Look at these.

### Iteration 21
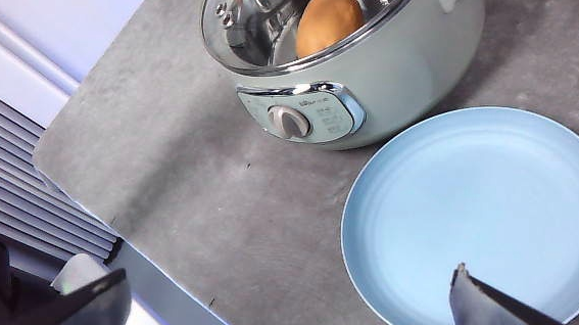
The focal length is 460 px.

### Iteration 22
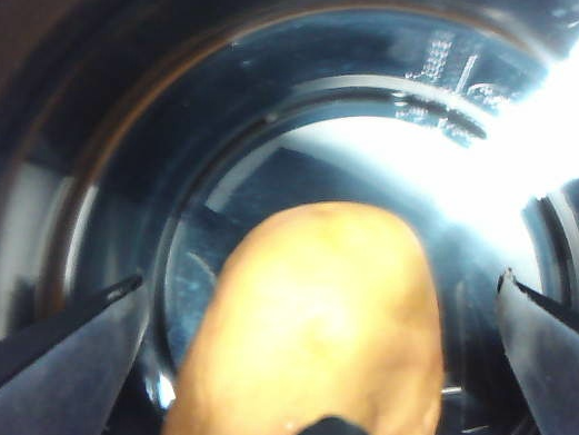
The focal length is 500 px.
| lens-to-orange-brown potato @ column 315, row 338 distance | 9.2 cm |
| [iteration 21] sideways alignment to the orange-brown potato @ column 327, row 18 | right: 3.2 cm |
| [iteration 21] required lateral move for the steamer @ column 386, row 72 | right |
